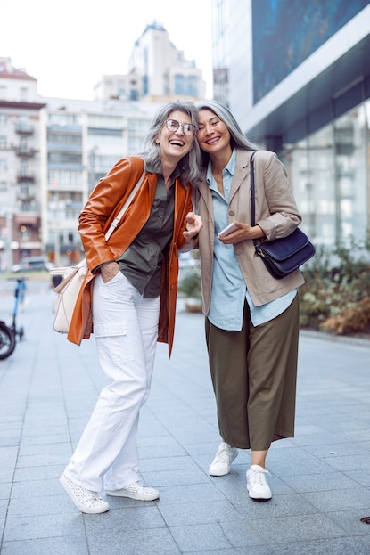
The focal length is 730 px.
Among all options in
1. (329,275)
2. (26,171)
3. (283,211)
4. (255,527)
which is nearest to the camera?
(255,527)

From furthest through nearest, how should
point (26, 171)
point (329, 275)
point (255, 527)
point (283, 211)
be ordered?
point (26, 171) → point (329, 275) → point (283, 211) → point (255, 527)

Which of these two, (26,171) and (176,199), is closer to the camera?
(176,199)

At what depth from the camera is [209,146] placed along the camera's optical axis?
143 inches

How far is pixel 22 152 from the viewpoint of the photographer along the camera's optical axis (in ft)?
230

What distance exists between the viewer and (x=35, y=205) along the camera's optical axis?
7025 centimetres

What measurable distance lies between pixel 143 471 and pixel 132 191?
1.63 m

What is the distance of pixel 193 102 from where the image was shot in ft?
11.7

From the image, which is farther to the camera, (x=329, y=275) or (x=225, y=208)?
(x=329, y=275)

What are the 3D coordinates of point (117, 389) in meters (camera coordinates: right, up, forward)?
(-0.31, -0.52, 3.35)

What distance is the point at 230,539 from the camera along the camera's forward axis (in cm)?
296

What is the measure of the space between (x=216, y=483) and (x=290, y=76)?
15.2 metres

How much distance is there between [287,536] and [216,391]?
1.03m

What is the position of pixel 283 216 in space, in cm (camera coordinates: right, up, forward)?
(49, 31, 364)

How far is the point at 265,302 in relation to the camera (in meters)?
3.61

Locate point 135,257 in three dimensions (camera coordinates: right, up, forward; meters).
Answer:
(-0.23, 0.09, 3.43)

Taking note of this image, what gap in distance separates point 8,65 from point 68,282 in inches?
2836

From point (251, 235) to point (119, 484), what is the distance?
54.0 inches

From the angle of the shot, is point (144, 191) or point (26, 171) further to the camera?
point (26, 171)

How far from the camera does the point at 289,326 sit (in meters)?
3.68

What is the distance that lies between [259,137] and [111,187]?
20407 mm

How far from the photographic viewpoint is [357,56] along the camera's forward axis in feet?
47.4

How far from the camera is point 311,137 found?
20.3 metres
